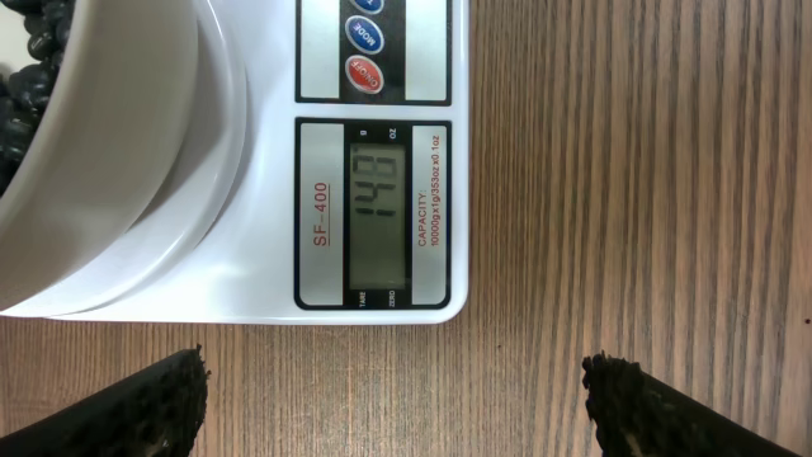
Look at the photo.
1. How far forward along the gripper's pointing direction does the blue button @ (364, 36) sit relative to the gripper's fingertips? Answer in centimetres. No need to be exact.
approx. 9 centimetres
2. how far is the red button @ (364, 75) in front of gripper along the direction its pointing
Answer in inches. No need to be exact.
approx. 3 inches
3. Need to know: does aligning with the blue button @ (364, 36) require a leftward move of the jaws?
yep
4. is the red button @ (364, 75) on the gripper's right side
nope
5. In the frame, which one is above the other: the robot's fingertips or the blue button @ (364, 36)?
the blue button @ (364, 36)
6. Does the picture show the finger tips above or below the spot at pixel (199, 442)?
above
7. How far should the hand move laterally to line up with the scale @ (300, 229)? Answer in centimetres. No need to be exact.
4 centimetres to the left
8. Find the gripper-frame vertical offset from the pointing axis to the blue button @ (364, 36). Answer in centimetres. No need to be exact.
7 centimetres up
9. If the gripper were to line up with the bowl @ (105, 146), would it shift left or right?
left
